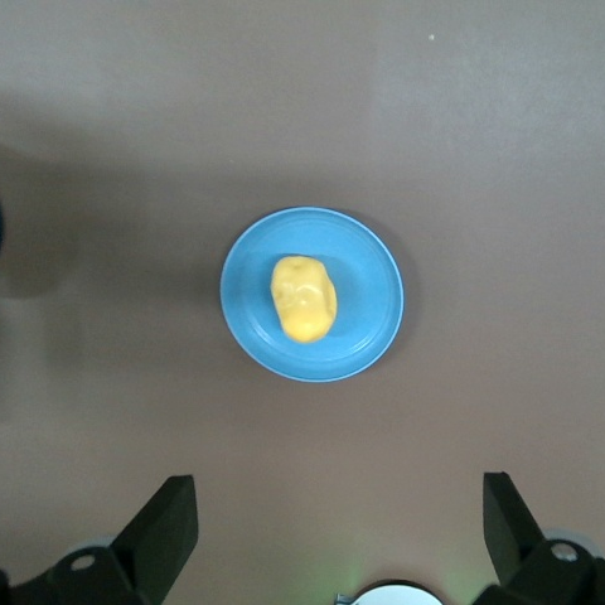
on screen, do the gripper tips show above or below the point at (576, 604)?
above
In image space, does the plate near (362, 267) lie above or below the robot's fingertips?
above
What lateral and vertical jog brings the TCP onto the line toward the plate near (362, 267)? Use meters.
right 0.004; up 0.057
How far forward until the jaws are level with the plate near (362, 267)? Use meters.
0.374
